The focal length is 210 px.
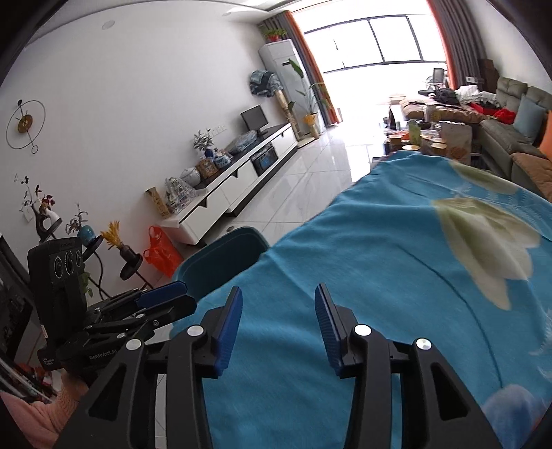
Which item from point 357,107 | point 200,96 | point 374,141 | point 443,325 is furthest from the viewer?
point 357,107

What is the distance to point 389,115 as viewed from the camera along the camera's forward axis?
122.1cm

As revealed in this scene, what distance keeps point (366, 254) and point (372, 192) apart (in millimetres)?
115

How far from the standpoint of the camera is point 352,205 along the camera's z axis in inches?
10.31

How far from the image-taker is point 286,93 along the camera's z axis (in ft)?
9.16

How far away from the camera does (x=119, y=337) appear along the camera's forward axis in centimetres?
11.1

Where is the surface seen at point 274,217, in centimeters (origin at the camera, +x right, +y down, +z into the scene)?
(-3.5, -19.0, 179.3)

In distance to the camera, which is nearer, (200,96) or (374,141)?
(200,96)

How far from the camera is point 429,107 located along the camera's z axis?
1.10 m

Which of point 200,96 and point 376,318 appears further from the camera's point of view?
point 200,96

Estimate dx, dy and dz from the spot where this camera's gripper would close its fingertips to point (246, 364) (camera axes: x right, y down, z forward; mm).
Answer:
(-29, 73, 33)

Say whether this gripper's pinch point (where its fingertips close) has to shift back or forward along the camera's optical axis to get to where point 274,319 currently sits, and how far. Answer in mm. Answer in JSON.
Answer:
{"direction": "forward", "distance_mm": 61}

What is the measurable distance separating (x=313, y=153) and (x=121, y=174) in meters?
2.25

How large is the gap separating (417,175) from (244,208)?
1.93m

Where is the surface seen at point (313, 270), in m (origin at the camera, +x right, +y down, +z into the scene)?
(0.037, 0.033, 0.218)

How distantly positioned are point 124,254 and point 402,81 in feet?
17.61

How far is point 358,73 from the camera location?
132.74 inches

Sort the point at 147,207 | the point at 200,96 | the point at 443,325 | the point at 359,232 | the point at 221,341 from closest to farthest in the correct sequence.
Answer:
the point at 221,341 → the point at 443,325 → the point at 359,232 → the point at 147,207 → the point at 200,96

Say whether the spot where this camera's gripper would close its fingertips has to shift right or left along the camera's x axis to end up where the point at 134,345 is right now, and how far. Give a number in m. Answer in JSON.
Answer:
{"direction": "left", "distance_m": 0.059}

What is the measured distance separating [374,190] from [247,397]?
0.29 m

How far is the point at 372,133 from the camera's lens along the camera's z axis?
8.341 ft

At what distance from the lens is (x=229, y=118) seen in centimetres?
231.3

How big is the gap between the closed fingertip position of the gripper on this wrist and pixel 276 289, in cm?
9.0

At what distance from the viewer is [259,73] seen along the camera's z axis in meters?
2.48

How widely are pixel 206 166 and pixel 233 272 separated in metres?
1.74

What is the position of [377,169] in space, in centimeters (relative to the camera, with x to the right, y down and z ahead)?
(16.5, -11.6, 31.2)

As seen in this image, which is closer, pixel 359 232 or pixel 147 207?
pixel 359 232
